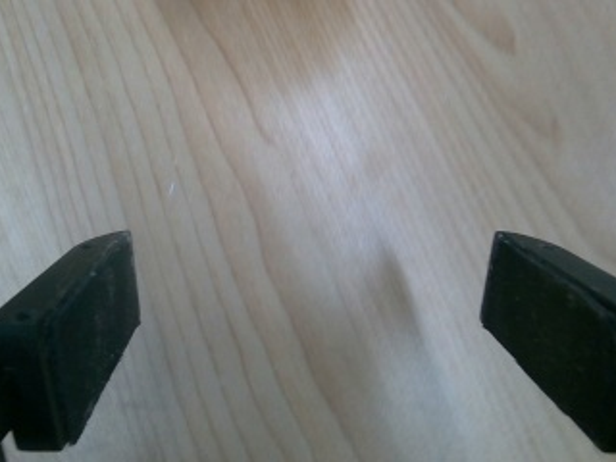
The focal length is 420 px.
What's the camera's distance to the spot at pixel (407, 264), in cm? Tell me briefly.
Approximately 14.7 centimetres.

does the spot at pixel (474, 414) exceed 6.5 centimetres in distance from the camera
Yes

Estimate the true distance between the spot at pixel (507, 230) and the spot at pixel (557, 102). Report lengths in cm. Tell me briefly.
About 5.0 centimetres.

